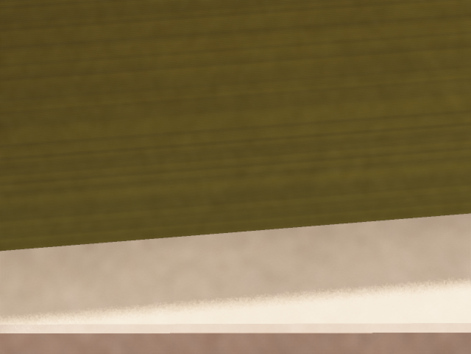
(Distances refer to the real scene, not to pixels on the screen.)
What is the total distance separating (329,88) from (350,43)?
17 mm

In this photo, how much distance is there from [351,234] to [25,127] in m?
0.127

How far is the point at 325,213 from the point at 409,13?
0.264ft

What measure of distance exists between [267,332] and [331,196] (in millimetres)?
74

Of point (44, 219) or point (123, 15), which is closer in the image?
point (123, 15)

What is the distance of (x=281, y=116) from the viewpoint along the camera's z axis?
0.255 m

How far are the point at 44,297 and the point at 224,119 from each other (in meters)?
0.088

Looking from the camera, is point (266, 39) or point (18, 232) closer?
point (266, 39)

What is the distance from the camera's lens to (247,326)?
0.213 m

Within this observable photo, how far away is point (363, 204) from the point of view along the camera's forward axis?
0.270 metres

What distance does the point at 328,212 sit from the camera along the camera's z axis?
0.270 meters

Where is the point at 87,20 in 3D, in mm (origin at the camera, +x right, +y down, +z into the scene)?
(-51, -53, 238)

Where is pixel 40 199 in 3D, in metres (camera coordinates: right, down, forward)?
(-0.073, 0.008, 0.261)

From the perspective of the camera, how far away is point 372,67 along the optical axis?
0.250 metres

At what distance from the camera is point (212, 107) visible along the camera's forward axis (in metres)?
0.252

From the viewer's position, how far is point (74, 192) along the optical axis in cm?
26.1

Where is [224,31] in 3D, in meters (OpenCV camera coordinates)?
(-0.004, -0.051, 0.242)

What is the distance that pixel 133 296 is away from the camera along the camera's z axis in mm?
231

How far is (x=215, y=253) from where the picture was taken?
0.256m
